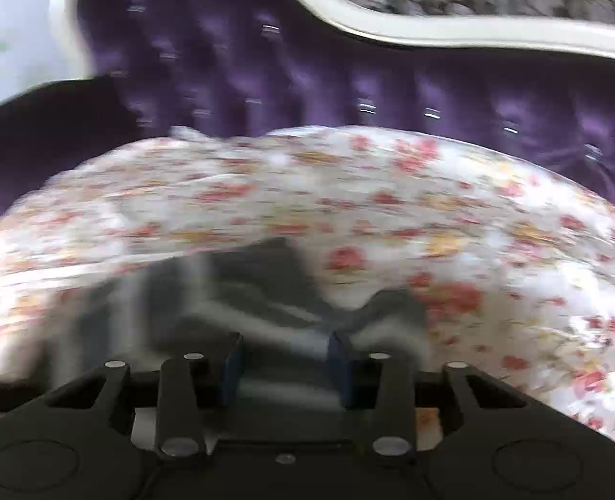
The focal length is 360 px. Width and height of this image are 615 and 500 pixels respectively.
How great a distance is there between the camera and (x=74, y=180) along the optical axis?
0.47 metres

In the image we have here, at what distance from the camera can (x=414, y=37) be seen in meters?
0.37

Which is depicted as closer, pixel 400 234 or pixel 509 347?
pixel 509 347

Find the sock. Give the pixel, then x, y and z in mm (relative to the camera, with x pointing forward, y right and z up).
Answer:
(236, 294), at (174, -35, -22)

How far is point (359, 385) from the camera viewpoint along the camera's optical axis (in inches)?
3.62

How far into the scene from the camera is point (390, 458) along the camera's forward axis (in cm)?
5.3

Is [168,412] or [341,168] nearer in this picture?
[168,412]

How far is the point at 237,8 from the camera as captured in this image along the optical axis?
45.9 centimetres

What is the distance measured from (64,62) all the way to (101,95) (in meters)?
0.23

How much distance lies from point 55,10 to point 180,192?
53.3 cm

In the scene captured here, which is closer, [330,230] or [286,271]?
[286,271]

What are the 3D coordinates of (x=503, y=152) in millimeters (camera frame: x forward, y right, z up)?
(332, 210, 103)

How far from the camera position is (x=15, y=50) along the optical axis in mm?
490

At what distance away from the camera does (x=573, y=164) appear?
0.28m

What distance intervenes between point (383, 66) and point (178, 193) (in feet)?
0.96

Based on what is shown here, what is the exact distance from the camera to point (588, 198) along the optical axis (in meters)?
0.26

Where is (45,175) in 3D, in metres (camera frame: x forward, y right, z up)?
(0.479, -0.438, 0.130)

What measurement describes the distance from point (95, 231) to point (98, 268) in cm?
7.8
